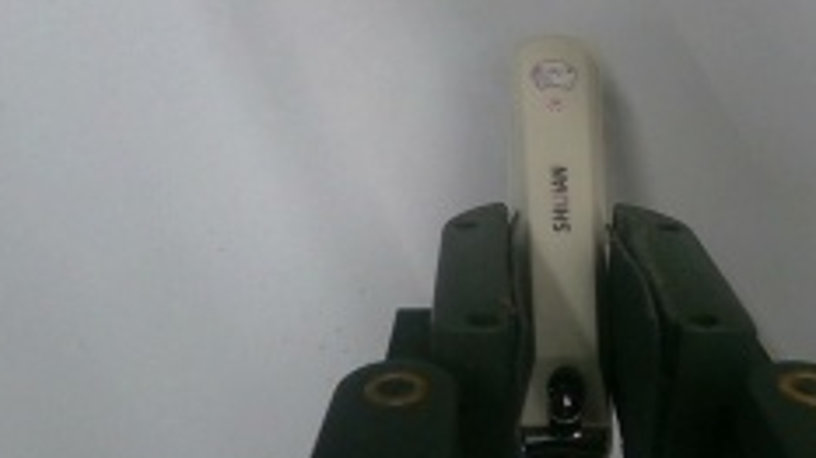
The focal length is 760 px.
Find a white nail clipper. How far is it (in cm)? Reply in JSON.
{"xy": [558, 103], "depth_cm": 10.3}
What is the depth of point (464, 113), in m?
0.145
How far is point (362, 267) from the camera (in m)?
0.139
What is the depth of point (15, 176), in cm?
14.5
